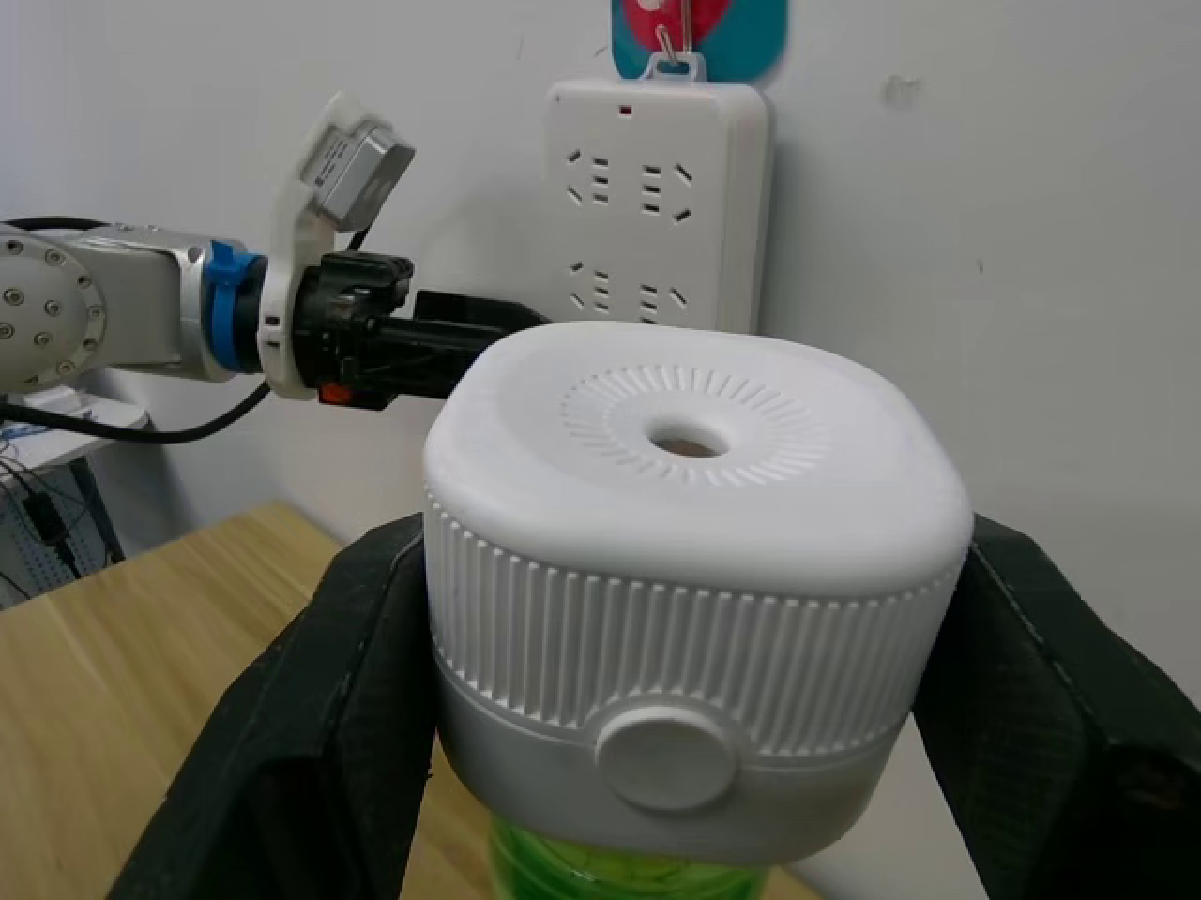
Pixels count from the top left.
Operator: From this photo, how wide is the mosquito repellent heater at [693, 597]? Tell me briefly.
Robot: My estimate is 2.0 inches.
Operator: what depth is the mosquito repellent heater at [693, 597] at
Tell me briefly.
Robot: 2.4 inches.
